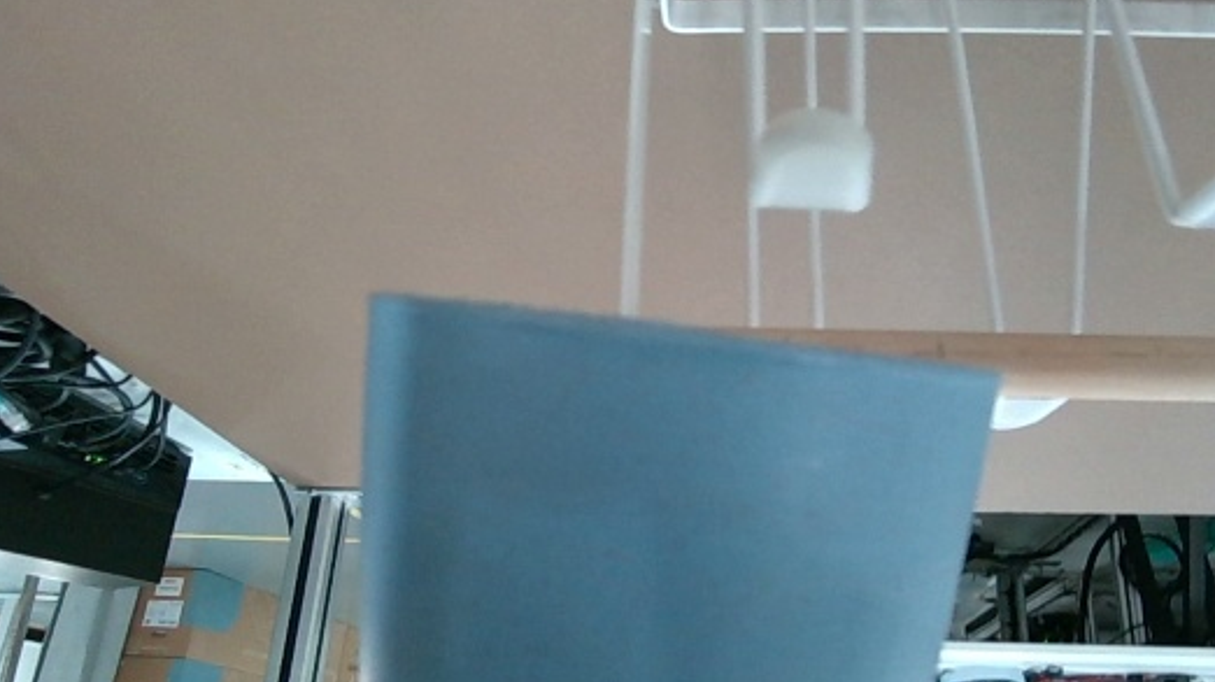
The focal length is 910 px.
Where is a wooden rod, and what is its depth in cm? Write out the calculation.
Pixel: (1209, 368)
Endpoints: (1085, 398), (1086, 336)
Size in pixels = √((1086 - 1085)² + (398 - 336)²) = 62 px
Real size ≈ 1.3 cm
Depth = focal length × real size / size in pixels = 910 × 1.3 / 62 = 19.1 cm
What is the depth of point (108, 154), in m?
0.407
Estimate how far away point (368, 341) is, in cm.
9.2
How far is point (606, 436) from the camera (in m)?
0.087
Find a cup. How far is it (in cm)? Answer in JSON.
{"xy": [662, 669], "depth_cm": 9.3}
